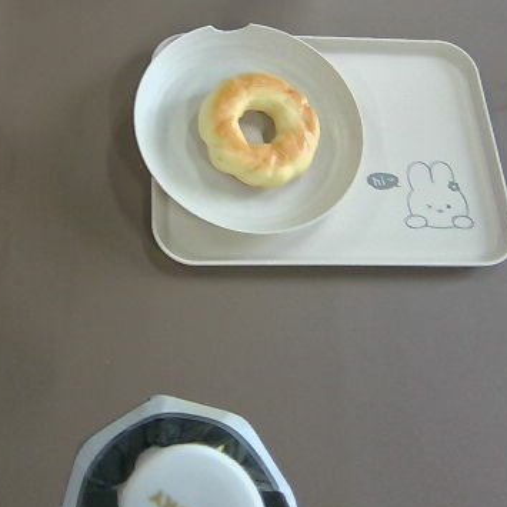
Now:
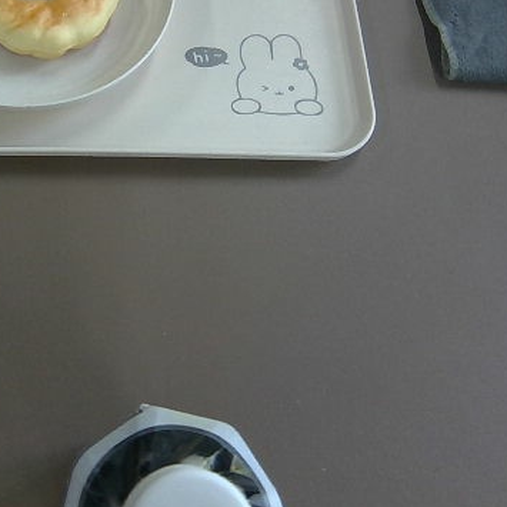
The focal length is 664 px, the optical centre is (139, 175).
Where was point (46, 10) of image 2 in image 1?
[274, 154]
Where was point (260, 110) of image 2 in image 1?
[427, 225]
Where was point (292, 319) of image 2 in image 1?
[464, 390]
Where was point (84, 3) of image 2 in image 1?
[300, 147]
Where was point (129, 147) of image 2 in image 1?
[334, 257]
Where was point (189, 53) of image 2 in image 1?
[369, 178]
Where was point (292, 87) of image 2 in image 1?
[449, 206]
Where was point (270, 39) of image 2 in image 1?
[429, 165]
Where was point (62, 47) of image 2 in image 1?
[285, 181]
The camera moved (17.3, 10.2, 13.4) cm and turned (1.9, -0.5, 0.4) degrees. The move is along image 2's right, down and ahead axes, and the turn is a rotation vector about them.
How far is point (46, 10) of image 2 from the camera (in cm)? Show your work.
Same point in image 1: (274, 154)
Lens distortion: small
Without the rotation = (274, 154) rotated by (-1.9, 0.5, -0.4) degrees = (280, 175)
Disparity in x = 280 - 46 = 234 px
Pixels from centre = 280 - 139 = 141 px
Depth = (focal length * move right - pixels from centre * move ahead) / disparity = (664 * 17.3 - 141 * 13.4) / 234 = (11487.2 - 1889.4) / 234 = 9597.8 / 234 = 41.0 cm
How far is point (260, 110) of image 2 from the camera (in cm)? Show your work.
Same point in image 1: (427, 225)
Lens distortion: small
Without the rotation = (427, 225) rotated by (-1.9, 0.5, -0.4) degrees = (435, 245)
Disparity in x = 435 - 260 = 175 px
Pixels from centre = 435 - 139 = 296 px
Depth = (focal length * move right - pixels from centre * move ahead) / disparity = (664 * 17.3 - 296 * 13.4) / 175 = (11487.2 - 3966.4) / 175 = 7520.8 / 175 = 43.0 cm
